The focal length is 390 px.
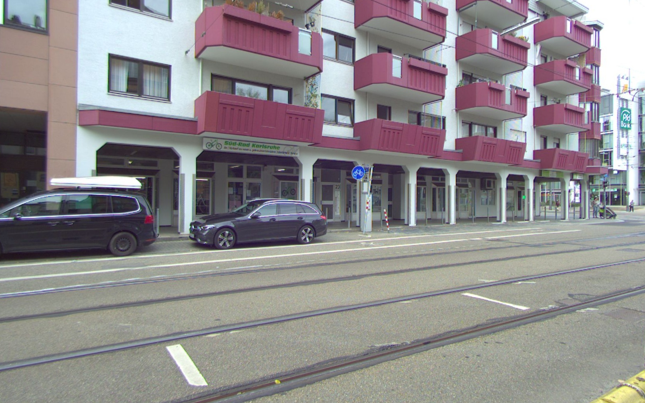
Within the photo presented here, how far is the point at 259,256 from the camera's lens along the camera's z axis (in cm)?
945

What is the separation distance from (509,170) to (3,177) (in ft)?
94.2

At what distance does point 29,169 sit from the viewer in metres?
15.8

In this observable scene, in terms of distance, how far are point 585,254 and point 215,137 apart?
1198cm

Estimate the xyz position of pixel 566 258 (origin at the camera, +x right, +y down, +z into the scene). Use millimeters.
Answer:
(5801, 1297, 9343)

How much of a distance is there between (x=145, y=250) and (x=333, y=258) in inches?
214

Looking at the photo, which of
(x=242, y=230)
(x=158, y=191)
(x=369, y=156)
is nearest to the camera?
(x=242, y=230)

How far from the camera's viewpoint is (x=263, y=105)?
1380 cm

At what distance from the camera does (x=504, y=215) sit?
28544 mm

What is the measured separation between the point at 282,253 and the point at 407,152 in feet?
37.1

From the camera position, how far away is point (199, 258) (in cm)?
910

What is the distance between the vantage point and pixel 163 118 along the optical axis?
12645mm

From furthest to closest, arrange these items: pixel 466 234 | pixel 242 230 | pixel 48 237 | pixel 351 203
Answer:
pixel 351 203 → pixel 466 234 → pixel 242 230 → pixel 48 237

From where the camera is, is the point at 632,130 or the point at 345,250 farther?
the point at 632,130

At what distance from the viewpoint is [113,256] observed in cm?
960

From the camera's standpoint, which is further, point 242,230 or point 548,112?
point 548,112

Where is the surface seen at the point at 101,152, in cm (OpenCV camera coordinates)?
(-905, -193, 1550)

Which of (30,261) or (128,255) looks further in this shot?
(128,255)

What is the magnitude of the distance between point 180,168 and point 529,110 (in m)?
23.7

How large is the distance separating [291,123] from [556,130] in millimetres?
23372

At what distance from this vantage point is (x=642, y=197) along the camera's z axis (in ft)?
237

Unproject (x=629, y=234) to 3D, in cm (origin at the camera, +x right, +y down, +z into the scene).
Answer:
(1214, 124, 1561)

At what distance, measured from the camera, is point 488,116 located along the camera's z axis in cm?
2382
